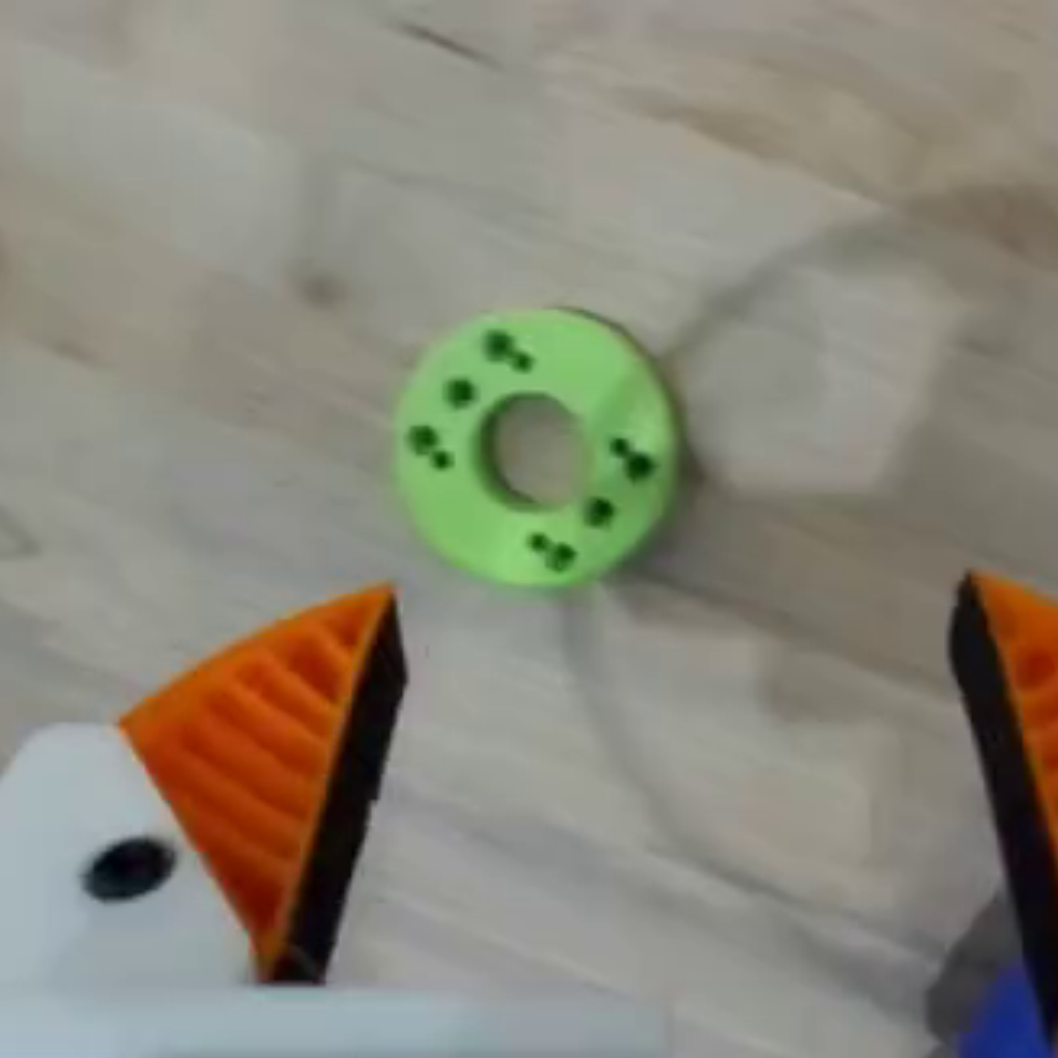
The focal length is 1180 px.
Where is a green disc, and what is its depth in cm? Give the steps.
Position in the image: (517, 353)
Edges: (398, 448), (675, 448)
Apparent size = 675 − 398 = 277 px
True size ≈ 8.8 cm
Depth = focal length × true size ÷ apparent size = 1180 × 8.8 ÷ 277 = 37.5 cm
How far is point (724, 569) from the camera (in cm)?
38.5
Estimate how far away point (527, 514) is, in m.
0.371
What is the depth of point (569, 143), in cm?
36.3
